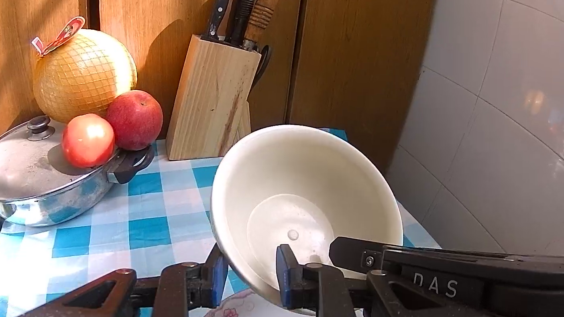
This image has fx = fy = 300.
Toward the wooden knife block at (210, 107) in the image: is the pot at (22, 172) moved up or down?
up
Toward the blue-and-white checked cloth at (149, 223): must the pot at (22, 172) shift left or right in the frame?
right
In image coordinates, must the apple at (134, 114) move up or down to reach the blue-and-white checked cloth at (149, 223)?
down
Is the pot at (22, 172) farther from the camera or closer to it than the wooden knife block at (210, 107)?
closer
The pot at (22, 172) is the destination. Which way should the apple at (134, 114) be pushed: left or right?
left
When the pot at (22, 172) is moved to the wooden knife block at (210, 107), does it go right or left in the photo?
right
Hey, can you tell me if the wooden knife block at (210, 107) is wider than 6 centimeters?
yes
